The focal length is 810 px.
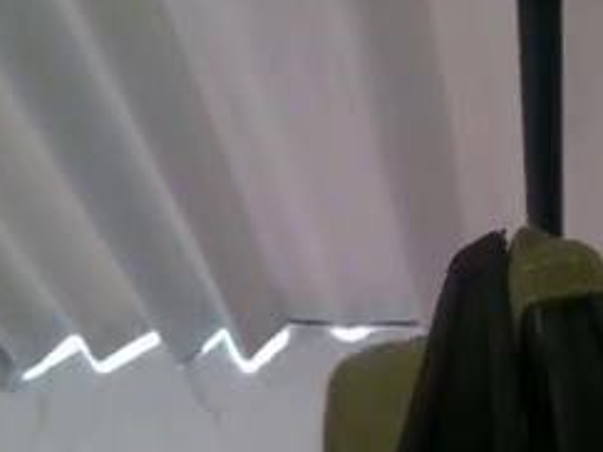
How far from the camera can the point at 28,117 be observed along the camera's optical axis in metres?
1.374

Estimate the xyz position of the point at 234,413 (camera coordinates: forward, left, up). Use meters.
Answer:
(1.610, 0.127, -0.374)

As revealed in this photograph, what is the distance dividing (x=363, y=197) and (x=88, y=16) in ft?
1.665

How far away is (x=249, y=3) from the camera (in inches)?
47.77

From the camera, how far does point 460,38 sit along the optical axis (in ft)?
3.879

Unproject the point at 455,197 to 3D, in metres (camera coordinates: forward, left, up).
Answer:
(1.385, -0.270, 0.048)

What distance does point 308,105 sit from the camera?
1.315 metres

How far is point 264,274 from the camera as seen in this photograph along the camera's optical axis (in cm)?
163.2

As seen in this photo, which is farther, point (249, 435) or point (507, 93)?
point (249, 435)

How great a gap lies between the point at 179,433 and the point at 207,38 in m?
0.769

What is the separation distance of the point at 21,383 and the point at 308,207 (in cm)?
80.1

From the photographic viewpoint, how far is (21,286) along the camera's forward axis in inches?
68.36

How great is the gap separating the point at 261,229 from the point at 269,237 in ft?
0.073

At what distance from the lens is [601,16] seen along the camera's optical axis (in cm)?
107.5

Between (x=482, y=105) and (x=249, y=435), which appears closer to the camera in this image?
(x=482, y=105)

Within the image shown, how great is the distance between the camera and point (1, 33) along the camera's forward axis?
129.7 cm

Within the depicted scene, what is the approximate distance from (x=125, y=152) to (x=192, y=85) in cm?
17.4

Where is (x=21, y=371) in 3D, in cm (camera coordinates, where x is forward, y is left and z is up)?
(185.1, 59.8, -32.2)

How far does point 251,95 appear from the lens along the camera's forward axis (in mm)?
1338

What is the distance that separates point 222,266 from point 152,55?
428 millimetres
